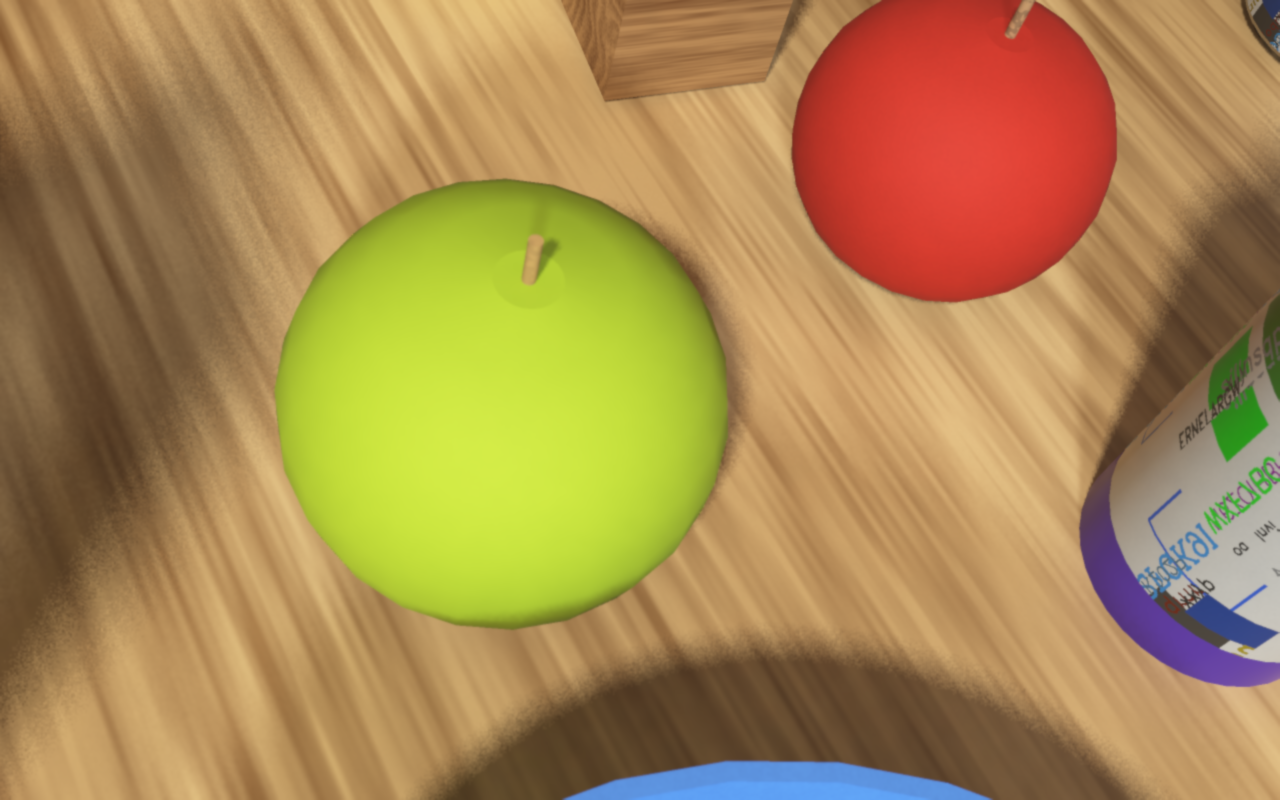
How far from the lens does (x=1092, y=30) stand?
0.407m

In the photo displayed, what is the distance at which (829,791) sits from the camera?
199 millimetres

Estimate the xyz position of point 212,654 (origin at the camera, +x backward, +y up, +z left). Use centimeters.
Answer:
(-25.7, -4.9, 8.2)

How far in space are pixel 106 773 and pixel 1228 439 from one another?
217 mm

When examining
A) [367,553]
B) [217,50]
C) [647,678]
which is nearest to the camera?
[367,553]

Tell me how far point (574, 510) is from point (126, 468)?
11.0cm

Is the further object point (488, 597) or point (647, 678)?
point (647, 678)

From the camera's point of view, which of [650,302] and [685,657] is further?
[685,657]

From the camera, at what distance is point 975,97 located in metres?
0.282

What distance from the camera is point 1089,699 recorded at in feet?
0.937

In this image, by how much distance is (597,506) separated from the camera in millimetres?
219

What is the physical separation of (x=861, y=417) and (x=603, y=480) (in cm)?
11.2

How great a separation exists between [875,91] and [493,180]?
93 mm

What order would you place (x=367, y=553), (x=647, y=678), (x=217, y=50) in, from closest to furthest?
(x=367, y=553) → (x=647, y=678) → (x=217, y=50)

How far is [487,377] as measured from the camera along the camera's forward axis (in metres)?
0.213

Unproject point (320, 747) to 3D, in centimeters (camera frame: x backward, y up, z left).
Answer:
(-25.1, -6.5, 6.0)

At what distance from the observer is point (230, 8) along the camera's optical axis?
0.347m

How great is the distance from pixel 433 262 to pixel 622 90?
145 mm

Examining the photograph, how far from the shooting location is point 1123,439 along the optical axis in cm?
32.5

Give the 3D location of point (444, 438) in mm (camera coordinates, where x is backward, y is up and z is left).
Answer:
(-212, -6, 31)

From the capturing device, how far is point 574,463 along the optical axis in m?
0.215

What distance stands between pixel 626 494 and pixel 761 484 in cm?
8.3

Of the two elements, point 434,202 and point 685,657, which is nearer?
point 434,202
